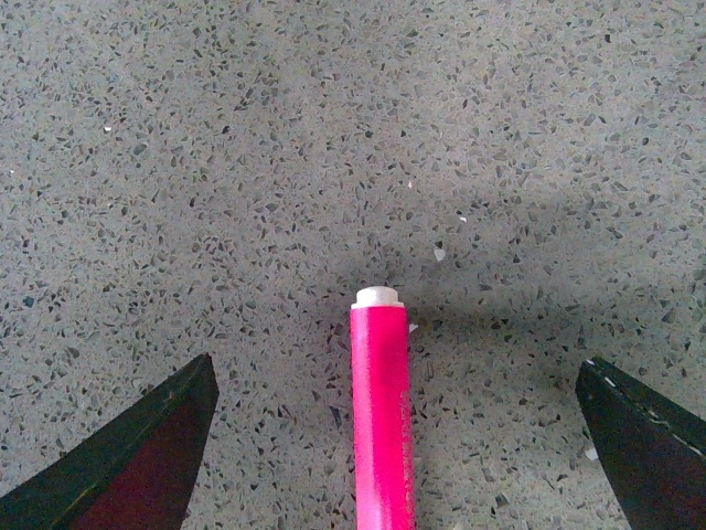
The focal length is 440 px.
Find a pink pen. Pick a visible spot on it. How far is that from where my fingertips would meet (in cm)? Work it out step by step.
Where the fingertips would meet: pixel (388, 369), depth ≈ 10.0 cm
Pink pen: pixel (378, 315), depth ≈ 11.7 cm
Ahead = object depth - fingertip depth = 11.7 - 10.0 = 1.7 cm
Right of the fingertips ≈ -0.1 cm
Down from the fingertips ≈ -1.1 cm
Distance = sqrt(ahead^2 + right^2 + down^2) = sqrt(1.7^2 + (-0.1)^2 + (-1.1)^2) = 2.0 cm
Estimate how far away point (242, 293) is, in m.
0.14
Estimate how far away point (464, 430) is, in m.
0.12
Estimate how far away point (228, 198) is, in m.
0.14
